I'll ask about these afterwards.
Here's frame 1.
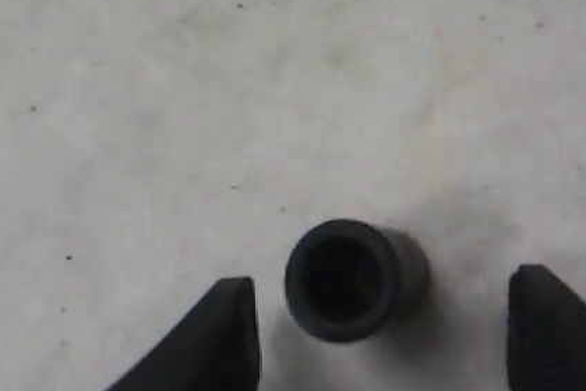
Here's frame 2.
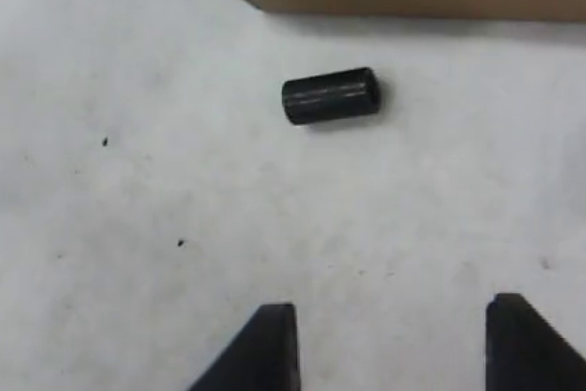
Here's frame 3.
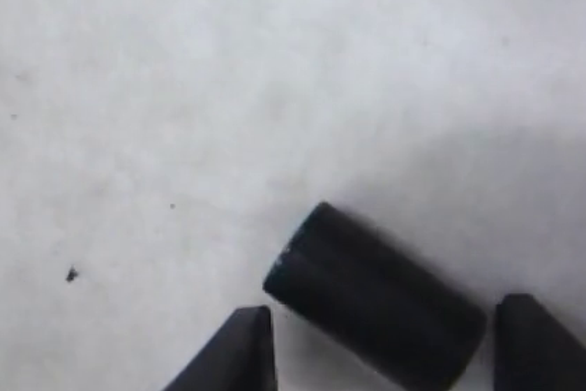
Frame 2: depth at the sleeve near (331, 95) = 251 millimeters
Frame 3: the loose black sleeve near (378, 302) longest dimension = 35 millimeters
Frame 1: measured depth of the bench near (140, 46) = 153 millimeters
